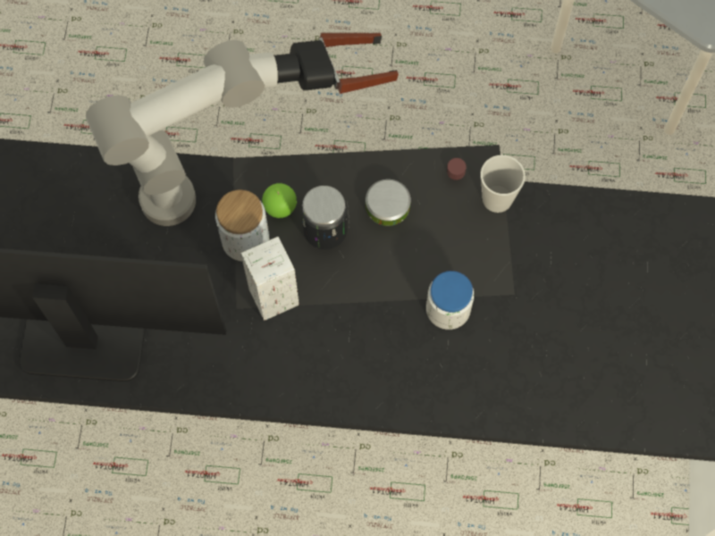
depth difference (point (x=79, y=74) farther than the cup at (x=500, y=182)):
1.06 meters
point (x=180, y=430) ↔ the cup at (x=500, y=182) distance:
1.15 meters
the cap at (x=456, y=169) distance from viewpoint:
2.56 meters
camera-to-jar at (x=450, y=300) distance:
2.38 meters
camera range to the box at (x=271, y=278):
2.30 meters
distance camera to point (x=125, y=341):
2.45 meters
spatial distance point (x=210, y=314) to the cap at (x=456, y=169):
0.58 meters
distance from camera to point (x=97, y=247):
2.53 meters
